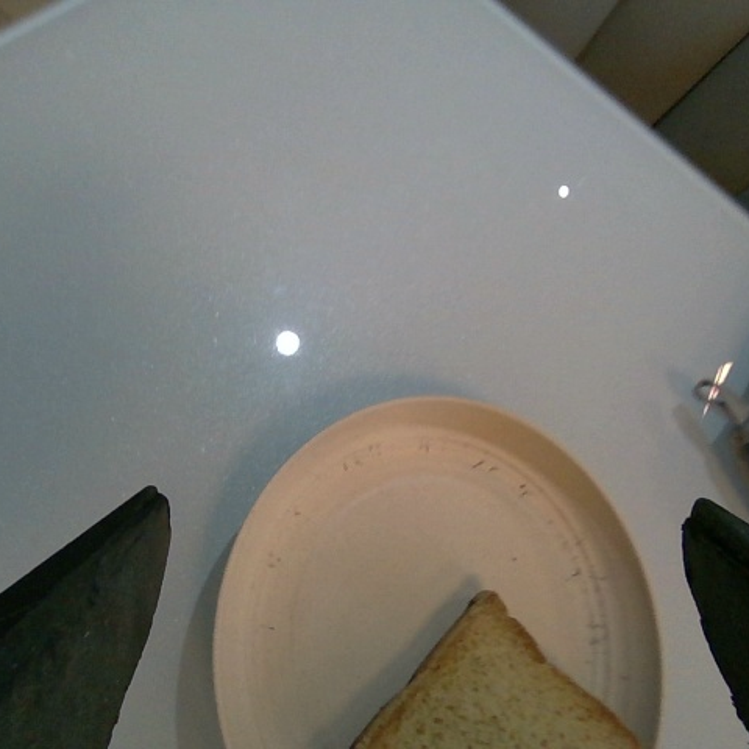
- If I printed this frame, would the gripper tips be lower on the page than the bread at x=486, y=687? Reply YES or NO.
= NO.
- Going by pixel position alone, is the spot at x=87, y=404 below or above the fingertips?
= Above.
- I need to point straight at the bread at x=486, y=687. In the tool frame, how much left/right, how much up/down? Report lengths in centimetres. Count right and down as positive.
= [4.4, 18.1]
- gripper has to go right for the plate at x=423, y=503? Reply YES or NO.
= YES.
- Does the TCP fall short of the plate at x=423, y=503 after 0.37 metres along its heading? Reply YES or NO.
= NO.
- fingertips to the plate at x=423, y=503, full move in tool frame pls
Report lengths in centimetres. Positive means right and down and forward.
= [2.1, 14.7, 17.2]
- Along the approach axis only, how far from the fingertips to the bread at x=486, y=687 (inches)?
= 3.6
